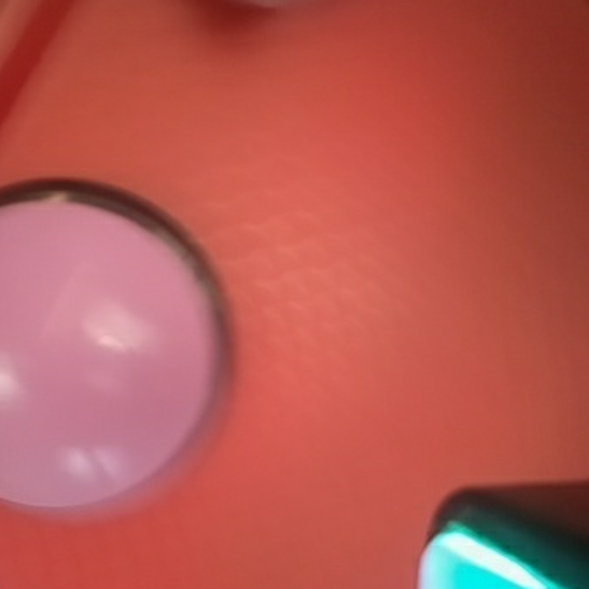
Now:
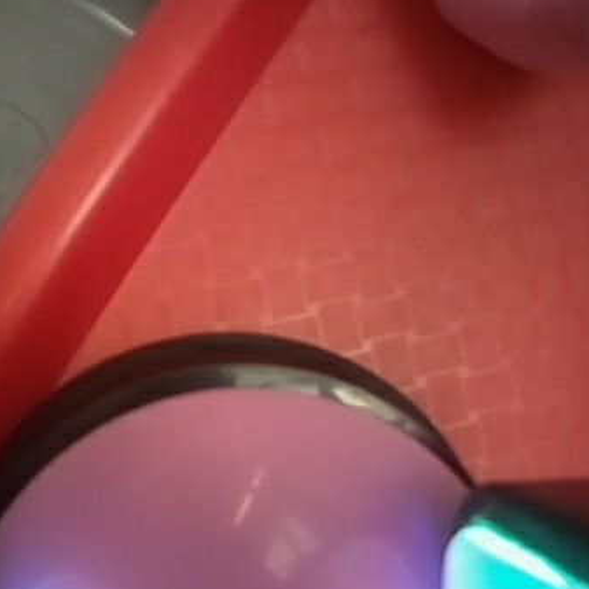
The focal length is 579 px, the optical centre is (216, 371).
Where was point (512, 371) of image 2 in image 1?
[340, 232]
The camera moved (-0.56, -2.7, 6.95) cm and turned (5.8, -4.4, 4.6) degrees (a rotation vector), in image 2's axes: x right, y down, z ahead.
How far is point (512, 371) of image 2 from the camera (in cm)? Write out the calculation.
Match in image 1: (340, 232)
Lens distortion: too large to triangulate
Estimated depth ~ 10.0 cm
